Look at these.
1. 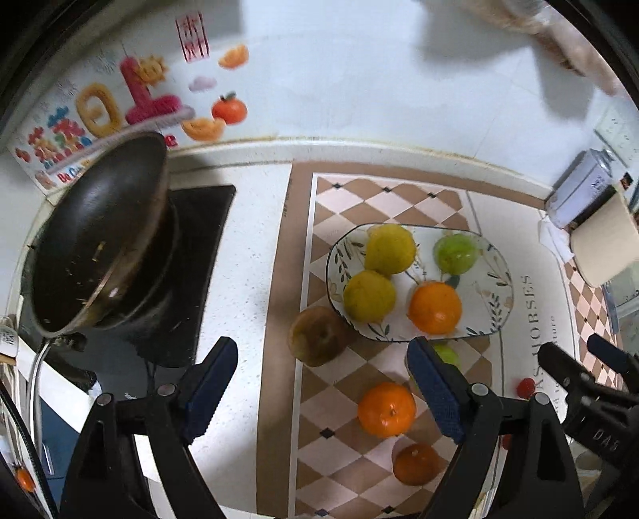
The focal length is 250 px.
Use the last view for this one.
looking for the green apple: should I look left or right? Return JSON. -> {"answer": "right"}
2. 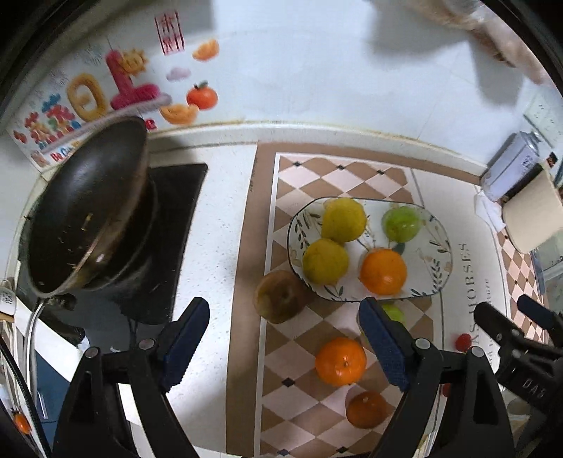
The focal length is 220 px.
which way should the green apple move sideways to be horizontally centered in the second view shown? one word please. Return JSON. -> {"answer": "left"}
